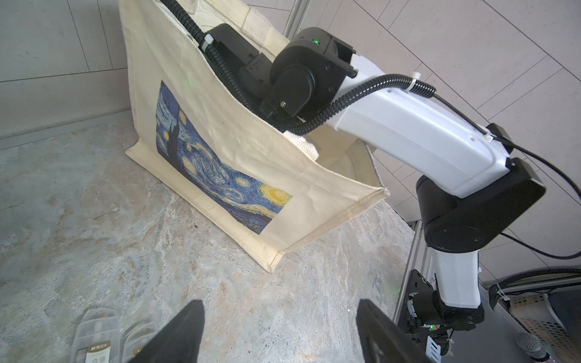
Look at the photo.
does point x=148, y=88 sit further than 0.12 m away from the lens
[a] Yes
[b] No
[a] Yes
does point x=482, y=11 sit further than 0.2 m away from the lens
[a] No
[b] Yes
[b] Yes
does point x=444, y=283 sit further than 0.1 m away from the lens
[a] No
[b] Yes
[b] Yes
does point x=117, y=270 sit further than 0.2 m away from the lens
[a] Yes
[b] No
[a] Yes
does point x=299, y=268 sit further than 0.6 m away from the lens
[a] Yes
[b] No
[b] No
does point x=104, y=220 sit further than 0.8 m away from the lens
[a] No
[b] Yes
[a] No
